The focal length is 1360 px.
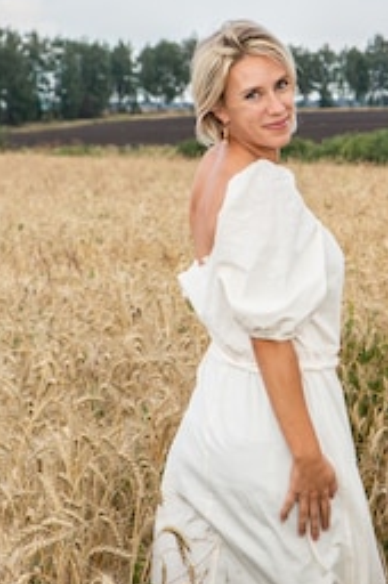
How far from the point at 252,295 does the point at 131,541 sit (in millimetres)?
1519

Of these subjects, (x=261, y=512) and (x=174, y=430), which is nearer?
(x=261, y=512)

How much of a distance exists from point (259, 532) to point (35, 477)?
116 cm

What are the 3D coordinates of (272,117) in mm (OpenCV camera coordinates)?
(219, -488, 3773)

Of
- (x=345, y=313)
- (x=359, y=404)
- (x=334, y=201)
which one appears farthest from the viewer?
(x=334, y=201)

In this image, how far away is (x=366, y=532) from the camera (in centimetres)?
404

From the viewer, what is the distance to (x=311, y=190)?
20.2 meters

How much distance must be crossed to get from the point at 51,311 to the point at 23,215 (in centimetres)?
724

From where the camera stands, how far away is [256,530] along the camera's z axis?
389cm

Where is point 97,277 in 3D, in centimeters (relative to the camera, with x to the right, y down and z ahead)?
(-66, -11, 941)

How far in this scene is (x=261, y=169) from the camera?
3.75 m

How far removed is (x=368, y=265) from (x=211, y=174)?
6.50 metres

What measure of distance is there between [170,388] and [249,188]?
246 cm

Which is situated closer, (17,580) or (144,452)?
(17,580)

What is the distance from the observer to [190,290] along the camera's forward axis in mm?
4097

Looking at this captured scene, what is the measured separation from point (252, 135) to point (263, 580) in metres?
1.26

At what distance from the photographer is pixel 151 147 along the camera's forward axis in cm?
5885

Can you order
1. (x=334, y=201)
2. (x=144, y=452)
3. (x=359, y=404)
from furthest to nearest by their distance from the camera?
1. (x=334, y=201)
2. (x=359, y=404)
3. (x=144, y=452)

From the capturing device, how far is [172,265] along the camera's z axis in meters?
10.7

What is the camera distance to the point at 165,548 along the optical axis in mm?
4057

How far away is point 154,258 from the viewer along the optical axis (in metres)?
11.0

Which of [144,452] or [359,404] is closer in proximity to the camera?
[144,452]

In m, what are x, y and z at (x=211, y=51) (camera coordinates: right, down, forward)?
(0.05, -0.68, 3.83)
